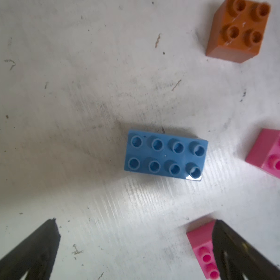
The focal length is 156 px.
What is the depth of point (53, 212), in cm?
15.2
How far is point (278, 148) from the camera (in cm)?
12.2
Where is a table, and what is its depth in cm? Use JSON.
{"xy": [33, 97], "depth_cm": 13.8}
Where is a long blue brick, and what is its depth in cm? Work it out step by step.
Pixel: (166, 155)
Endpoints: (126, 149), (204, 161)
Apparent span = √((204 − 126)² + (161 − 149)²) = 79 px
True span ≈ 6.3 cm
Depth = focal length × true span / apparent span = 156 × 6.3 / 79 = 12.4 cm
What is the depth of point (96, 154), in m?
0.14
